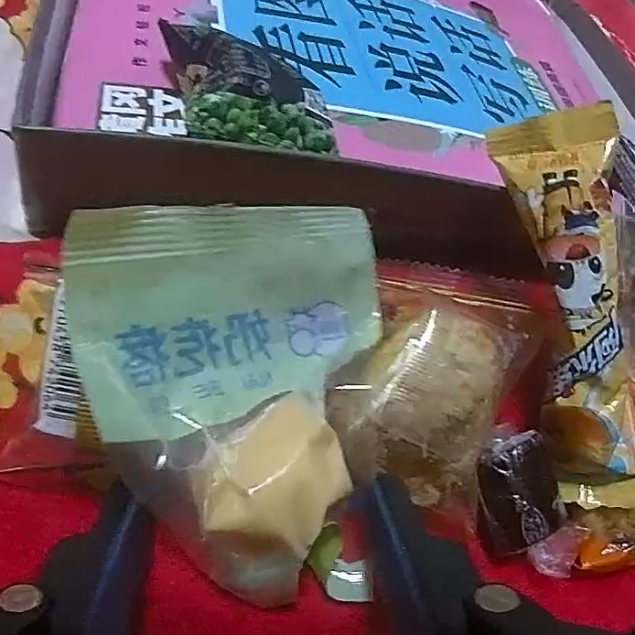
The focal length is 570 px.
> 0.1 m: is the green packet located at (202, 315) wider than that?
No.
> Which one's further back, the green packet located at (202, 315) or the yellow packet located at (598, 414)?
The yellow packet.
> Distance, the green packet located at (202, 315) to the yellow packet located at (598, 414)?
0.112 m.
